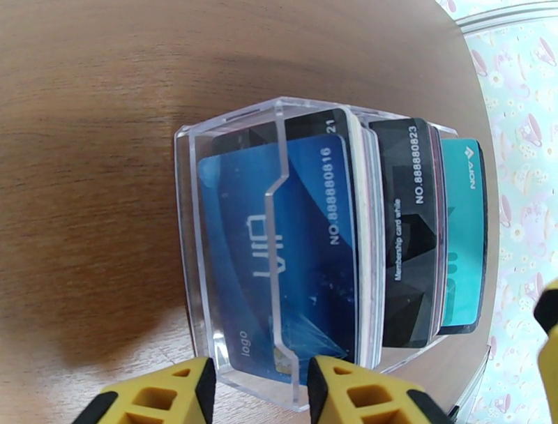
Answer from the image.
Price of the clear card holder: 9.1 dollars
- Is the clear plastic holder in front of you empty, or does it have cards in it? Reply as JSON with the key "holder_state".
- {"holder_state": "has cards in it"}
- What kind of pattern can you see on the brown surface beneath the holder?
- The brown surface has a wood-grain pattern.
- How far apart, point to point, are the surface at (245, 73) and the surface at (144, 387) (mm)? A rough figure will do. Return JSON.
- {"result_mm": 129}
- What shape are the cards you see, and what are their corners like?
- The cards are rectangular with rounded corners.
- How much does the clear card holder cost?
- The clear card holder costs 9.1 dollars.
